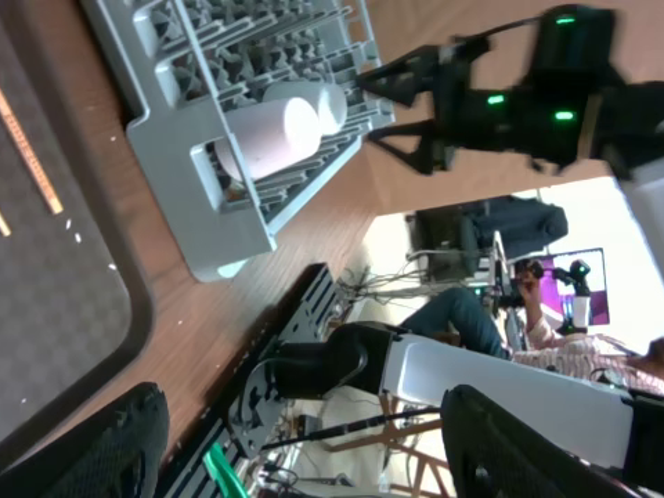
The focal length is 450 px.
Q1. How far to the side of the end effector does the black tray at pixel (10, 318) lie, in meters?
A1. Roughly 0.191 m to the left for the black tray at pixel (10, 318).

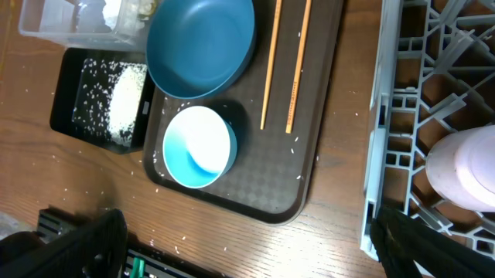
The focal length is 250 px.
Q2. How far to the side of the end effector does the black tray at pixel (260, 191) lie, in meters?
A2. Roughly 0.020 m to the right for the black tray at pixel (260, 191).

